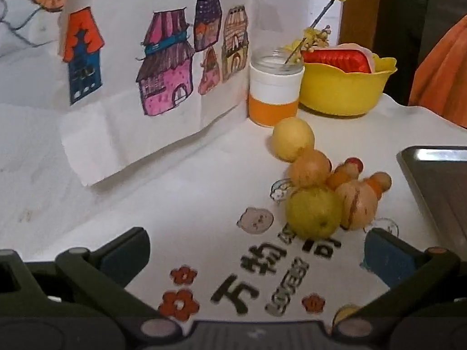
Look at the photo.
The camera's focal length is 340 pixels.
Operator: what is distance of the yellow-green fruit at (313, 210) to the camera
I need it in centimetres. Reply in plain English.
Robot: I'd say 28.3 cm.
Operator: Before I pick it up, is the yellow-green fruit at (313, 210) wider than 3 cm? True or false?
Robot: true
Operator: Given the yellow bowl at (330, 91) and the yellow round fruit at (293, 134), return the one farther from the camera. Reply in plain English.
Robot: The yellow bowl is deeper.
